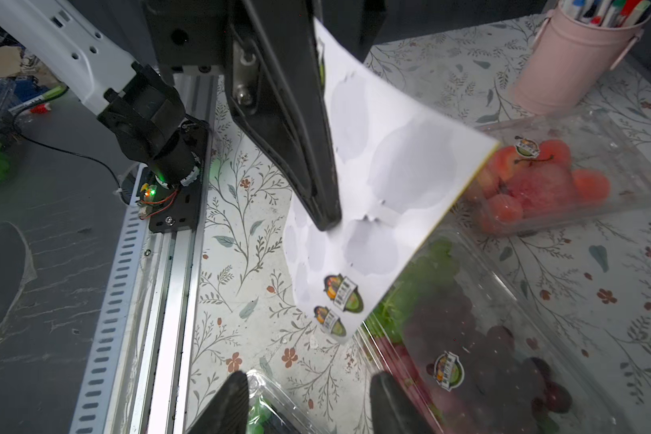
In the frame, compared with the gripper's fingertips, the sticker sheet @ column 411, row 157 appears higher.
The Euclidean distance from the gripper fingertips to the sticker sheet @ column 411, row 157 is 3.1 inches.
